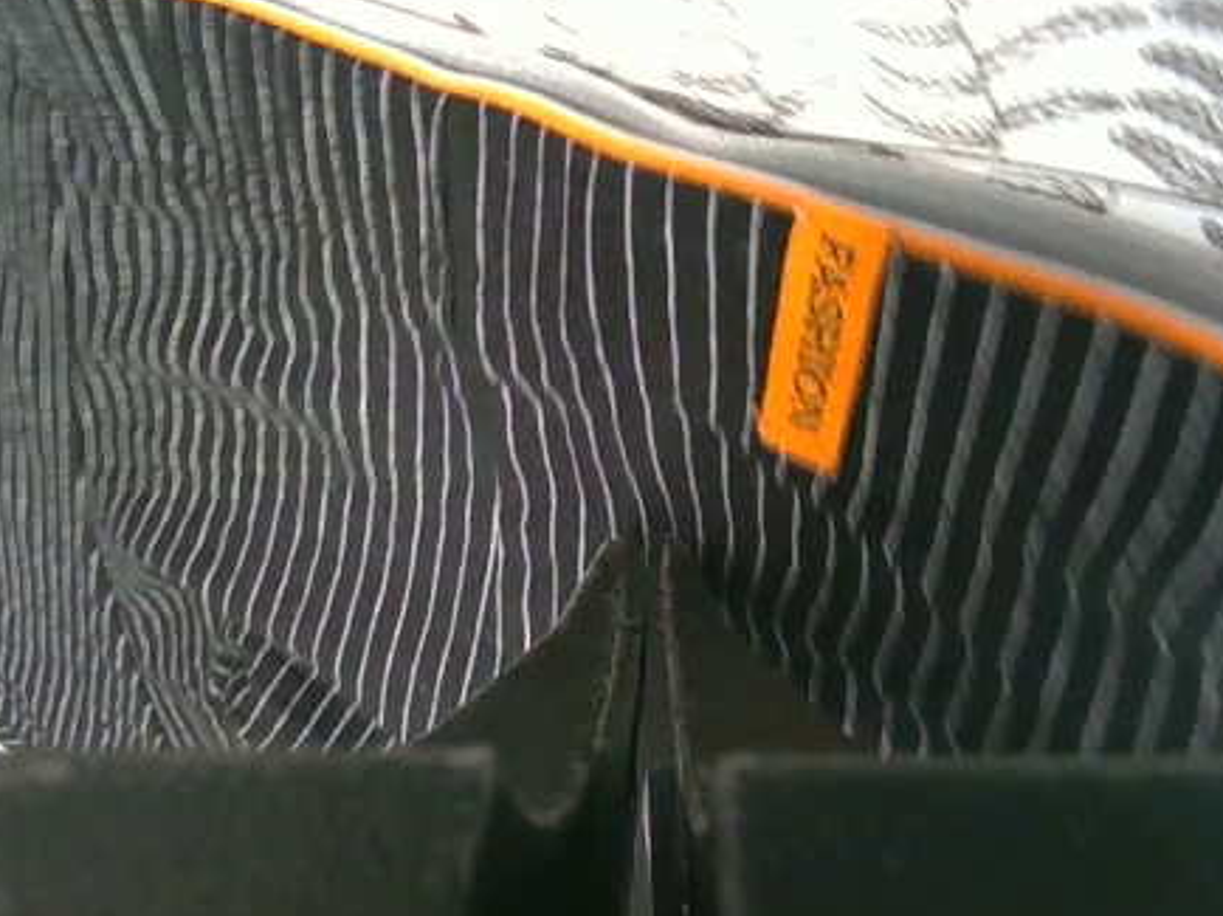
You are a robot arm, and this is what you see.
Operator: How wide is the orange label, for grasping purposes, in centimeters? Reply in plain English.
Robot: I'd estimate 1.1 cm.
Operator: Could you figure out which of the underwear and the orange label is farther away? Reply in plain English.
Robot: The underwear.
